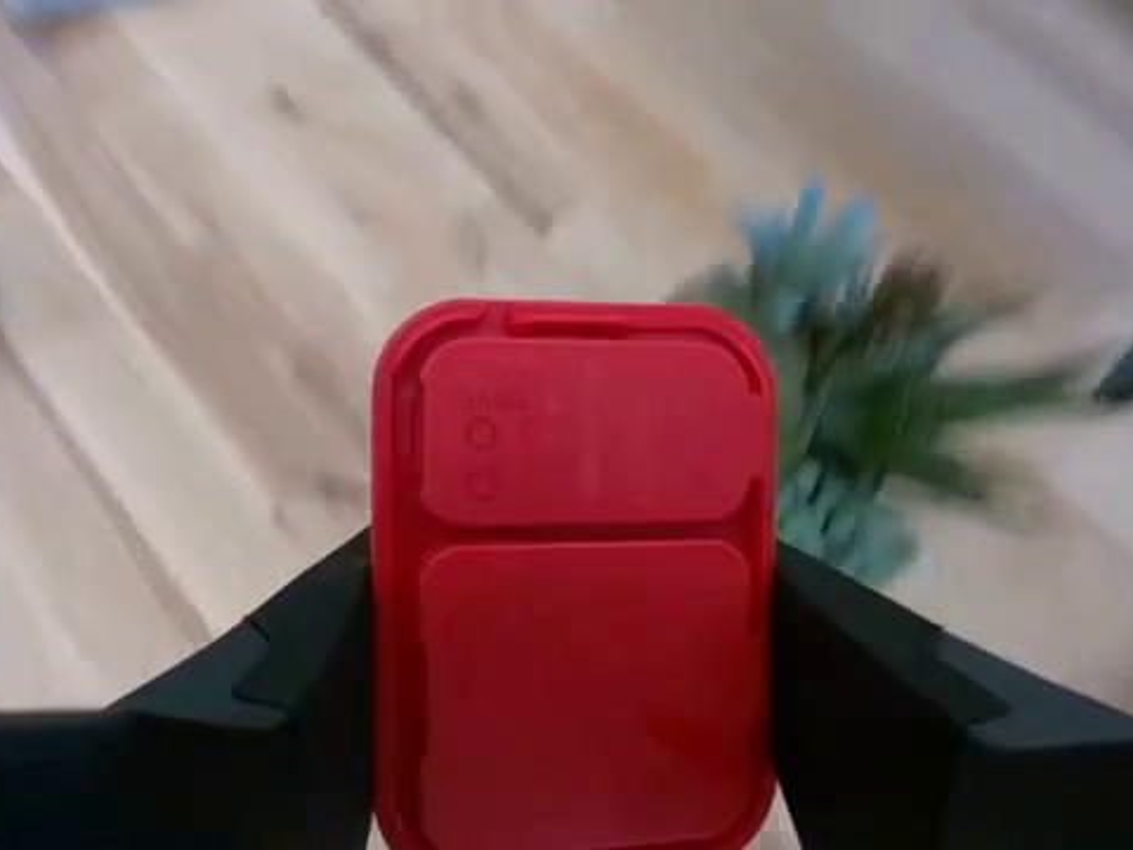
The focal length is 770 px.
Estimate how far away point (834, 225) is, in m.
0.268
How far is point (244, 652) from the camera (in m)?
0.067
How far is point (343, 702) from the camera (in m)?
0.071
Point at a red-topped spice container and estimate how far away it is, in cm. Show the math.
Pixel: (572, 556)
Edge pixels: (371, 573), (773, 573)
Size in the image = 773 - 371 = 402 px
True size ≈ 4.6 cm
Depth = focal length × true size / size in the image = 770 × 4.6 / 402 = 8.8 cm
